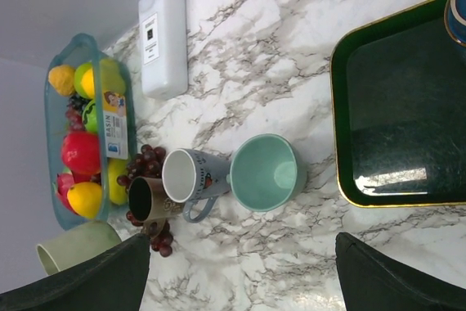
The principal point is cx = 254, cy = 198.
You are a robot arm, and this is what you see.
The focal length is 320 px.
<question>Express the pale green mug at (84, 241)'s location in a fingertip-centered frame whose axes match the camera (x right, y up, z backward). Units: metres.</question>
<answer>(-0.247, -0.045, -0.325)</answer>
<question>Give the 3D coordinates of the green cup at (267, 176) relative to the camera origin, in metres, with the axis convention x right, y up, z backward.</question>
<answer>(0.017, 0.028, -0.413)</answer>
